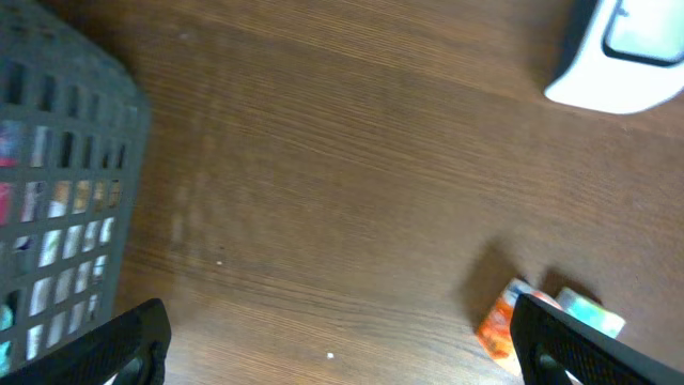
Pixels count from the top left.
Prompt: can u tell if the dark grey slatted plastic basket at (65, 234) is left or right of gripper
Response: left

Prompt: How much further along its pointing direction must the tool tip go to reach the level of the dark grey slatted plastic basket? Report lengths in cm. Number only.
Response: 15.7

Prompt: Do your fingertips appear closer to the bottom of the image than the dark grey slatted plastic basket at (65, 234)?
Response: yes

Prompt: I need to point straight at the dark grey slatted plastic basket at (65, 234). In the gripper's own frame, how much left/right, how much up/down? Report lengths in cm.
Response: left: 21.9, down: 7.6

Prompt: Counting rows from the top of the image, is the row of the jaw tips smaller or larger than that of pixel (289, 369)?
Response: smaller

